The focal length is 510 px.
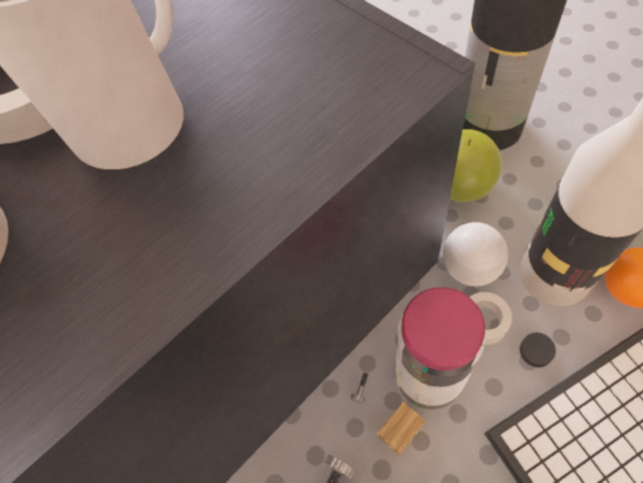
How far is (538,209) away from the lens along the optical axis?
23.19 inches

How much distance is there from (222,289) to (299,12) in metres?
0.220

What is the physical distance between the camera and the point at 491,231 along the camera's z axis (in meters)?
0.513

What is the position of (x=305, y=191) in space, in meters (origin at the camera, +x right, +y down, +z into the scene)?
(-0.009, -0.029, 0.299)

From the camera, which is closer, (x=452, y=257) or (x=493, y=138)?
(x=452, y=257)

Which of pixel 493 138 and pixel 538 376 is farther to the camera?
pixel 493 138

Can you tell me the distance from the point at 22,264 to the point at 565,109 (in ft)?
2.072

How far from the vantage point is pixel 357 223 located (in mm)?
344

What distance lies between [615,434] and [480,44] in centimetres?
39.6

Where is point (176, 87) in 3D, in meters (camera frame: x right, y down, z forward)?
(-0.097, -0.103, 0.352)

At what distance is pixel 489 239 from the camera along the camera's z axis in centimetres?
50.5

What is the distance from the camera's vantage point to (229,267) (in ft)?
0.921

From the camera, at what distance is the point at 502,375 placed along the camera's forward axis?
0.504 metres

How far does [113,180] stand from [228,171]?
7.0 centimetres

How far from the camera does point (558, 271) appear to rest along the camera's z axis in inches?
18.67

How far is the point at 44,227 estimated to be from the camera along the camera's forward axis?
307 millimetres
